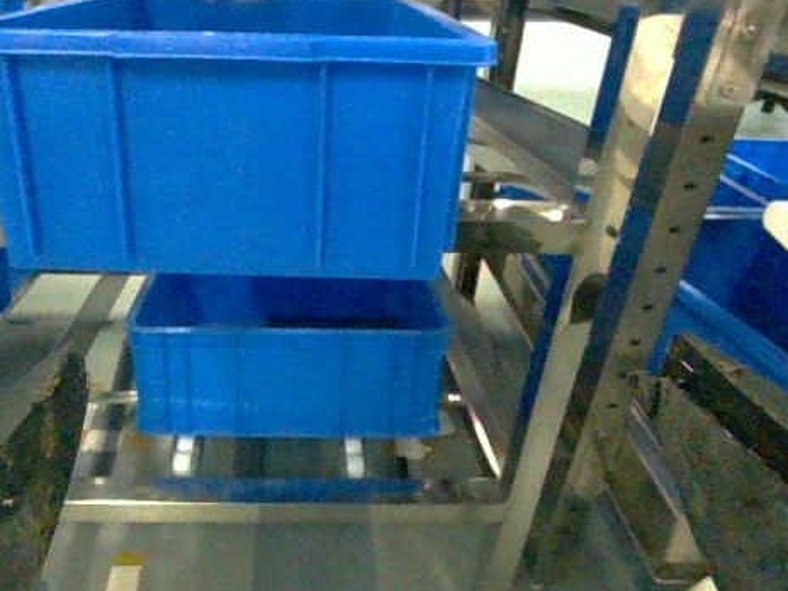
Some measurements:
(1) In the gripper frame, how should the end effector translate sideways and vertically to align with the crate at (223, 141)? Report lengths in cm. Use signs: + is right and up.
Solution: (-6.7, -11.8)
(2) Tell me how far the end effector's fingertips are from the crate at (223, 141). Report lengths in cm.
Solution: 36.2
